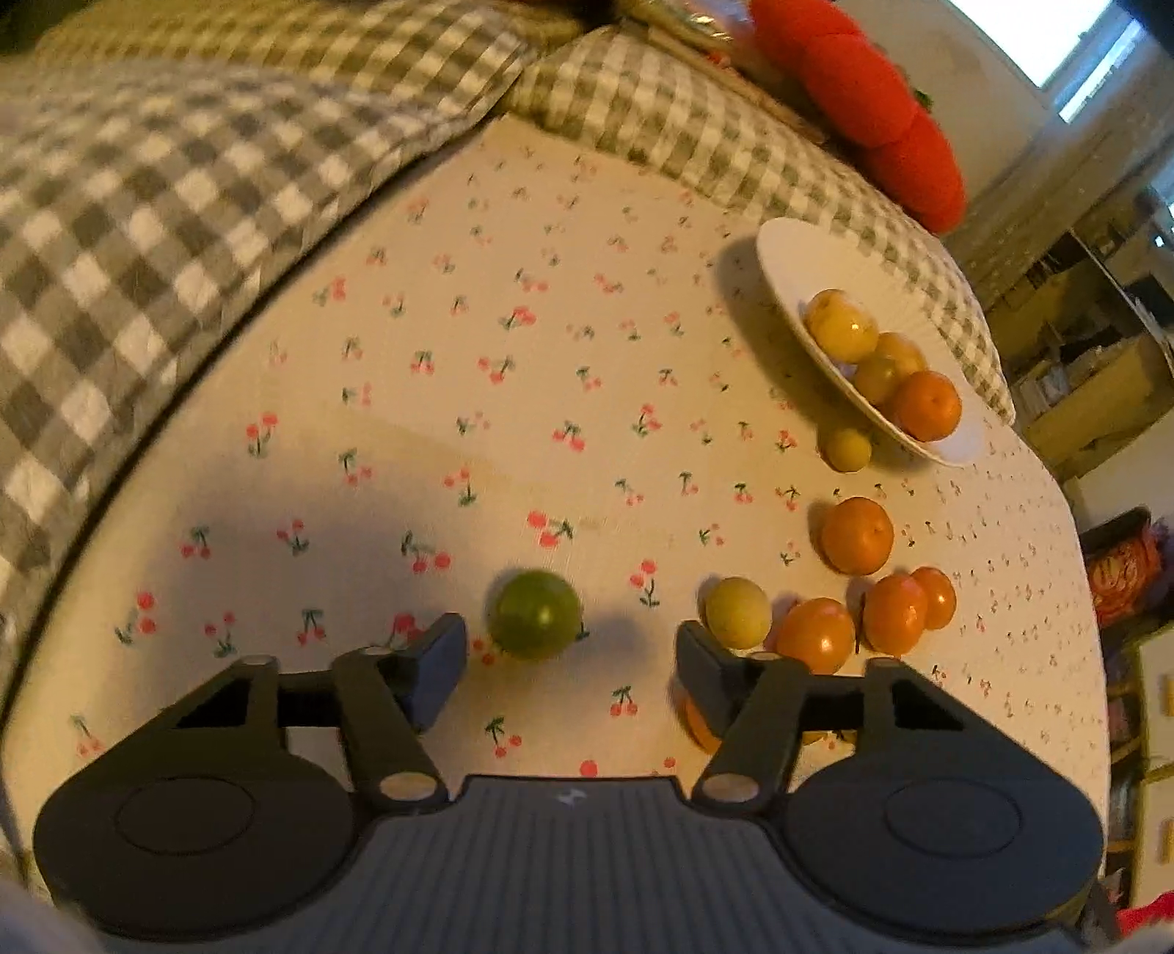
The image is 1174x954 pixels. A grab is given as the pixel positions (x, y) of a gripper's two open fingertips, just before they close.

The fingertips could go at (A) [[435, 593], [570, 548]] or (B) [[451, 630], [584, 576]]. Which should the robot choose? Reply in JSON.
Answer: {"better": "B", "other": "slips"}

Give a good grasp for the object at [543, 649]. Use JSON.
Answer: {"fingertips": [[481, 564], [578, 678]]}

